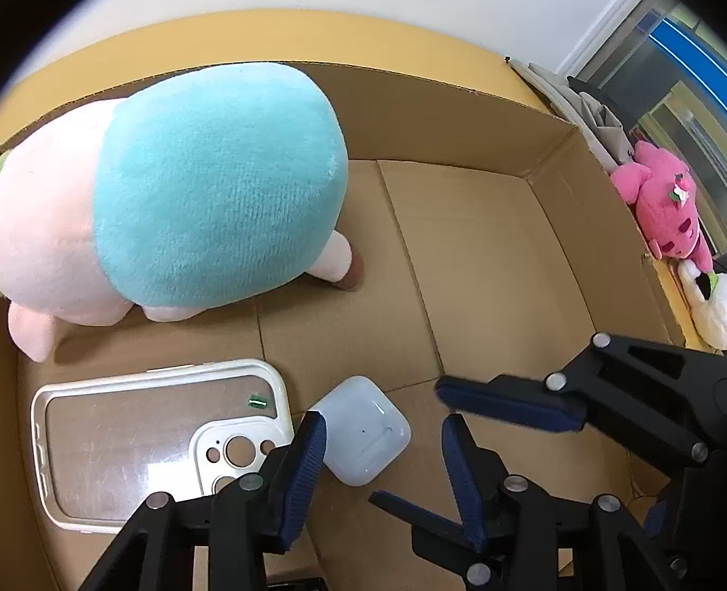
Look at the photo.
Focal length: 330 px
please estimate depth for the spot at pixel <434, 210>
0.228 metres
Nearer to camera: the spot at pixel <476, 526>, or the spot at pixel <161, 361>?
The spot at pixel <476, 526>
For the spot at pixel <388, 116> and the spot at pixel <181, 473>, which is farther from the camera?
The spot at pixel <388, 116>
